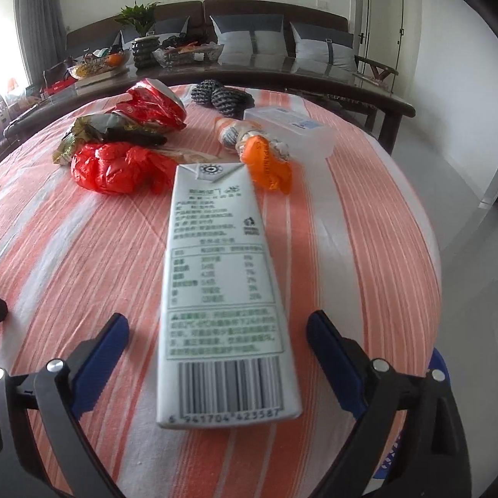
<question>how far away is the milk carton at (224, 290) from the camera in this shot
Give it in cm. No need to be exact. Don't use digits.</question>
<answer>Seven centimetres.</answer>
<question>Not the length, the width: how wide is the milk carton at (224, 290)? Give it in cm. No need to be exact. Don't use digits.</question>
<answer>Four centimetres.</answer>
